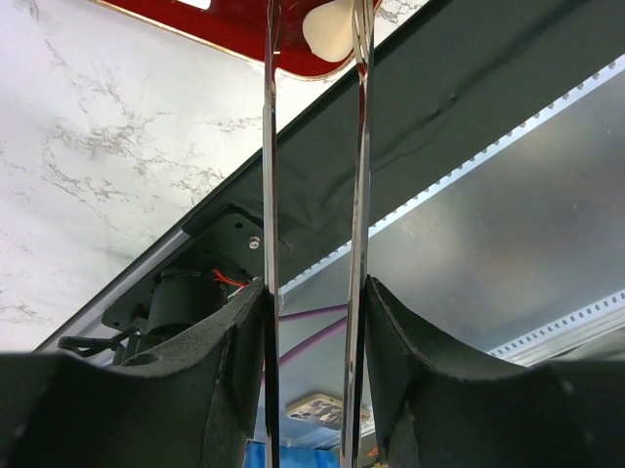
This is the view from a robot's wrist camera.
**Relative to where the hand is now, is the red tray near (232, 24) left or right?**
left

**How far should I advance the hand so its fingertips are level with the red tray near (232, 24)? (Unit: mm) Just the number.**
147

